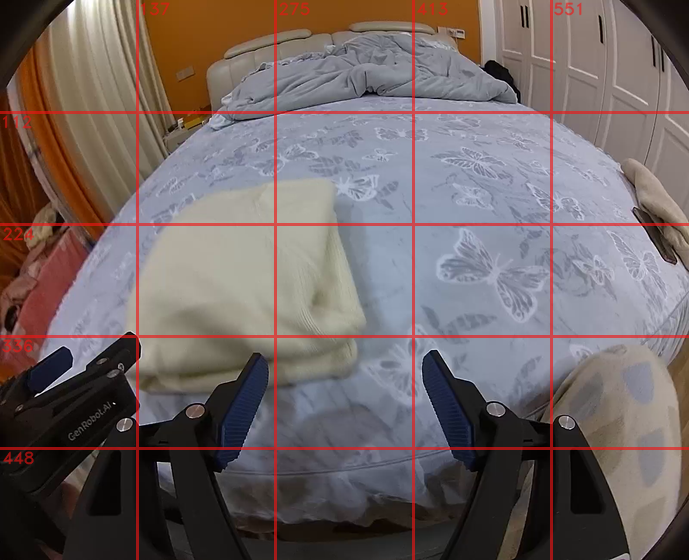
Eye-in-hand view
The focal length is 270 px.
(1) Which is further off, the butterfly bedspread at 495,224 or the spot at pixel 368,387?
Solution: butterfly bedspread at 495,224
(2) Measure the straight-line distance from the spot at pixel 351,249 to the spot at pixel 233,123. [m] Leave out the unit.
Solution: 1.053
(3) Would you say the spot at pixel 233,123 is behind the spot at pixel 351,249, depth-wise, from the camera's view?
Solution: Yep.
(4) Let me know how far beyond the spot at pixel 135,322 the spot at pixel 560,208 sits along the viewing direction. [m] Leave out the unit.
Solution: 0.135
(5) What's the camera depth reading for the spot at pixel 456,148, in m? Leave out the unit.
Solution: 0.474
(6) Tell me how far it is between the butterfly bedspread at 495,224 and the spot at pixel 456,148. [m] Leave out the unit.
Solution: 0.273
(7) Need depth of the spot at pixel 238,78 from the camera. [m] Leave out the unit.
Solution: 1.266
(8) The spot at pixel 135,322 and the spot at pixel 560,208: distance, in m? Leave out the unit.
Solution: 0.589
